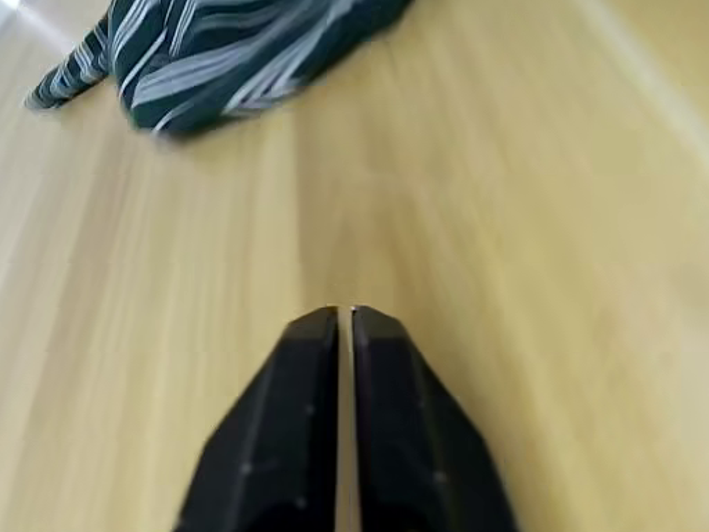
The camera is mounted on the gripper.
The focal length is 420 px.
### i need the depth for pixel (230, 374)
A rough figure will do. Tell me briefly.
I'd say 0.14 m.

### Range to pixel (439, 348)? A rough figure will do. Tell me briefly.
I'd estimate 0.11 m.

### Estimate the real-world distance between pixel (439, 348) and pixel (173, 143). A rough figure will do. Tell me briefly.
0.19 m or so.

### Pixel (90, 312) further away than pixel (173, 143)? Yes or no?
No.

